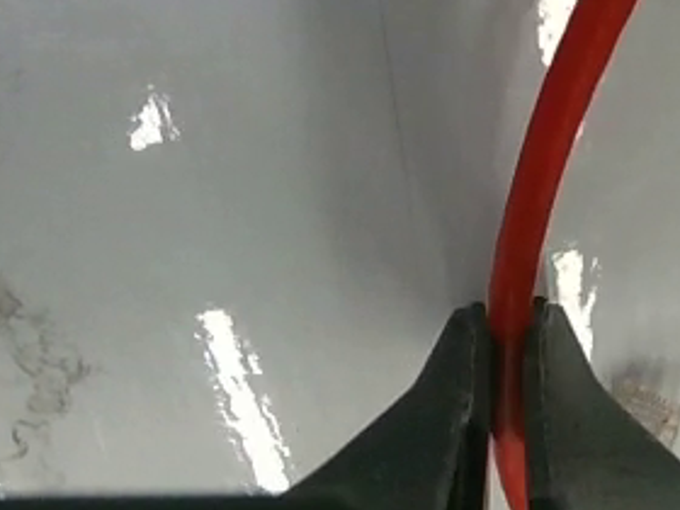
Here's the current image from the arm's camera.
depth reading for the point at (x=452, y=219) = 14 centimeters
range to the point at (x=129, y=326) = 15 centimeters
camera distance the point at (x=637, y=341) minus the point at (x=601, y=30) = 5 centimeters
